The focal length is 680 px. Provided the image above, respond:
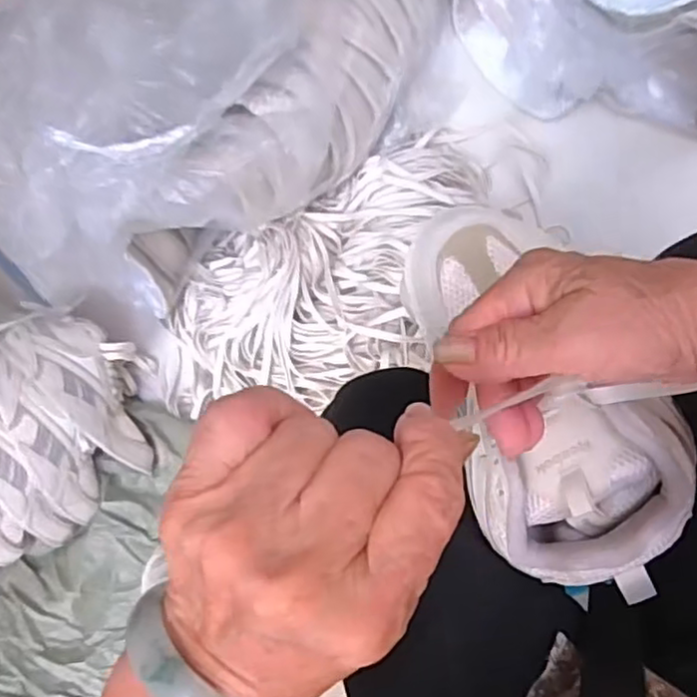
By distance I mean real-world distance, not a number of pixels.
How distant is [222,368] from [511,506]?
1.838 ft

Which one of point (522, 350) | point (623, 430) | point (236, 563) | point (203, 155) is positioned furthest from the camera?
point (203, 155)

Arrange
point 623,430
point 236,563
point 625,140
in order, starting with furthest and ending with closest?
point 625,140
point 623,430
point 236,563

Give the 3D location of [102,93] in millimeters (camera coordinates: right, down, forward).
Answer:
(-199, -208, 693)

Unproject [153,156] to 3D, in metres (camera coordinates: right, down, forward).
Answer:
(-0.145, -0.144, 0.624)

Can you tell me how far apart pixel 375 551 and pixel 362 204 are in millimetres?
670

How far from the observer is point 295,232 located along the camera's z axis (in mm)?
822

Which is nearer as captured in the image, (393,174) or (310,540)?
(310,540)

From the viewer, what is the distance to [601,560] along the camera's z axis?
1.014ft

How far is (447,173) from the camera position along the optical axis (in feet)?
2.60

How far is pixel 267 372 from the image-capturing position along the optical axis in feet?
2.59

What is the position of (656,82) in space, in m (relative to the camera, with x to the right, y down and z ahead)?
(0.335, -0.278, 0.735)

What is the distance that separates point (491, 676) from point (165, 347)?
679 millimetres

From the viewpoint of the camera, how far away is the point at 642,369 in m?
0.23

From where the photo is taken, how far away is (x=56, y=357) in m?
0.84

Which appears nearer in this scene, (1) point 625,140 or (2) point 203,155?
(2) point 203,155

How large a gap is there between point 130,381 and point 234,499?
0.76 m

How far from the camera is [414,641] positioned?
1.127 feet

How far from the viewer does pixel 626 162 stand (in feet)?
2.47

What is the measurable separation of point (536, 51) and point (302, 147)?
253mm

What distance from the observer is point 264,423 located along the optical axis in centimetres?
19.6

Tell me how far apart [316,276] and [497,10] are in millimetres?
354

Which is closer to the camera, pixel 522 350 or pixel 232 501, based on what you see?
pixel 232 501
